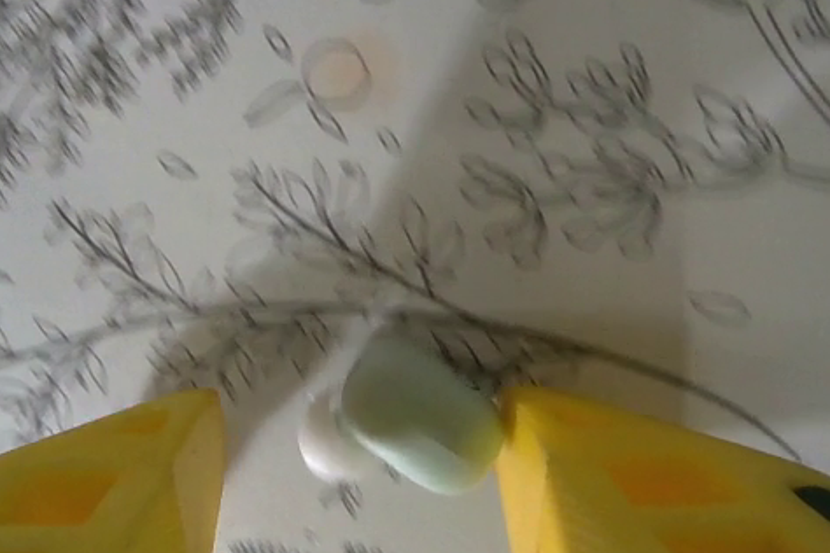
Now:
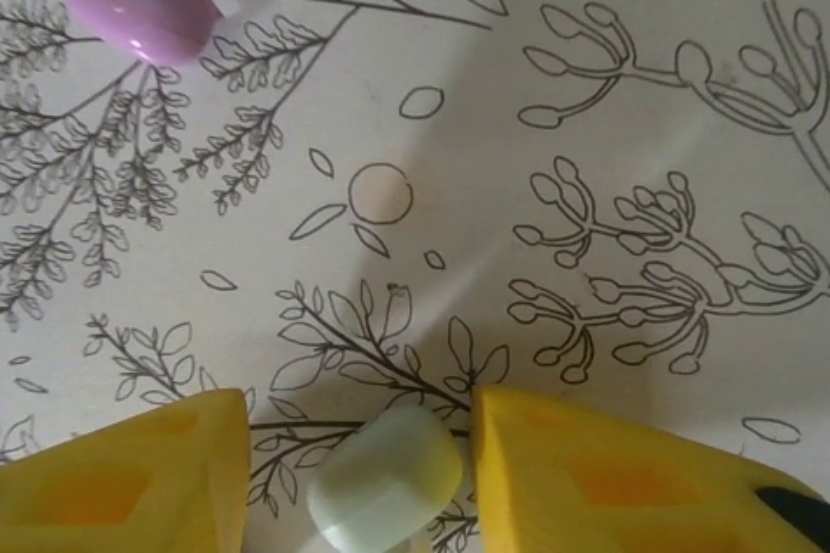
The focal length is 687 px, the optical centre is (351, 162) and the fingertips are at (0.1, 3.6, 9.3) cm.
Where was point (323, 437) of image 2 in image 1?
[279, 319]
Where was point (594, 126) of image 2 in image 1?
[548, 0]
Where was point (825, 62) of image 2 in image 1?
out of view
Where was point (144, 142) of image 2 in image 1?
[103, 24]
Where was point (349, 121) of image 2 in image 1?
out of view
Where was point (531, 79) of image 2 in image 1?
out of view
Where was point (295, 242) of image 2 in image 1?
[249, 121]
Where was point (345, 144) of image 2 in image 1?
[300, 21]
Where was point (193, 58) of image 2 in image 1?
out of view
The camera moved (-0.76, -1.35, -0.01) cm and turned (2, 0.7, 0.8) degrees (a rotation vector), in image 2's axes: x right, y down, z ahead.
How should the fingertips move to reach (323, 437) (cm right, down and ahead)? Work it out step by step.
In image 1: (279, 319)
Lens distortion: small
Without the rotation = (279, 319) rotated by (-2, -0.7, -0.8) degrees = (272, 346)
Shift in y = 346 - 437 = -91 px
Pixels from centre = 346 - 162 = 184 px
Depth = (focal length * move down - pixels from centre * move ahead) / shift = (687 * (-1.35) - 184 * (-0.01)) / (-91) = (-927.45 - (-1.84)) / (-91) = -925.61 / (-91) = 10.2 cm
Right of the camera = (x - centre x) * depth / focal length = (323 - 351) * 10.2 / 687 = -0.4 cm
Down from the camera = (y - centre y) * depth / focal length = (437 - 162) * 10.2 / 687 = 4.1 cm
From the fingertips = (right, down, depth) - fingertips = (-0.4, 4.1, 10.2) - (0.1, 3.6, 9.3) = (-0.5, 0.5, 0.9) cm
Between the fingers? maybe
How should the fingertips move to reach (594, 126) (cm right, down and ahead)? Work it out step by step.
In image 1: (548, 0)
Lens distortion: small
Without the rotation = (548, 0) rotated by (-2, -0.7, -0.8) degrees = (535, 23)
Shift in y = 23 - 126 = -103 px
Pixels from centre = 23 - 162 = -139 px
Depth = (focal length * move down - pixels from centre * move ahead) / shift = (687 * (-1.35) - (-139) * (-0.01)) / (-103) = (-927.45 - 1.39) / (-103) = -928.84 / (-103) = 9.0 cm
Right of the camera = (x - centre x) * depth / focal length = (594 - 351) * 9.0 / 687 = 3.2 cm
Down from the camera = (y - centre y) * depth / focal length = (126 - 162) * 9.0 / 687 = -0.5 cm
From the fingertips = (right, down, depth) - fingertips = (3.2, -0.5, 9.0) - (0.1, 3.6, 9.3) = (3.1, -4.1, -0.3) cm
Between the fingers? no
